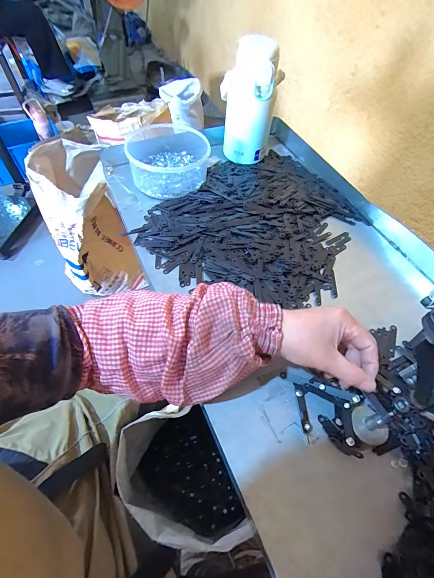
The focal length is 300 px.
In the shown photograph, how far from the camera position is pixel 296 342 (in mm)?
295

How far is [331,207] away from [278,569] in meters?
0.508

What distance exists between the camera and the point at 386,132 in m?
1.257

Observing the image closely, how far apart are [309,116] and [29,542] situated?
1.805m

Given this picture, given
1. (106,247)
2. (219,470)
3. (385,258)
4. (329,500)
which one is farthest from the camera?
(106,247)

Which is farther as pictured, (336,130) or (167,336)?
(336,130)

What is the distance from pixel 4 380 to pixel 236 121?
56.8 centimetres

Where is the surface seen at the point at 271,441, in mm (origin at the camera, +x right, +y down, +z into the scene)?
(59, 164, 319)

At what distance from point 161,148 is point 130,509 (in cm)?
63.2

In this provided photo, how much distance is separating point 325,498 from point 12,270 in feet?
5.925

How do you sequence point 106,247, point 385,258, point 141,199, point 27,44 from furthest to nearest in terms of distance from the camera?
point 27,44, point 106,247, point 141,199, point 385,258

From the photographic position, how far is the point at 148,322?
318mm

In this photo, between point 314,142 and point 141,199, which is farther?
point 314,142

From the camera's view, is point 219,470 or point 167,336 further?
point 219,470

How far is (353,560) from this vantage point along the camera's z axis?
0.873ft

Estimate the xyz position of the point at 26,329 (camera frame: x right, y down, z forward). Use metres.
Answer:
(-0.175, 0.037, 0.273)

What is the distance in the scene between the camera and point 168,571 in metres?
0.423

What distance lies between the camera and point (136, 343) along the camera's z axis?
31.1 centimetres

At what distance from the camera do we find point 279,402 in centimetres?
34.4

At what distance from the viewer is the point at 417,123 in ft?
3.723

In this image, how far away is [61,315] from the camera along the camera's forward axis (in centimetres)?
30.9

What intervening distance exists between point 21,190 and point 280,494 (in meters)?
1.927

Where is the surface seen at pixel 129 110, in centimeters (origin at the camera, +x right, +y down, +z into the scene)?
(-40.6, -82.3, 136.7)
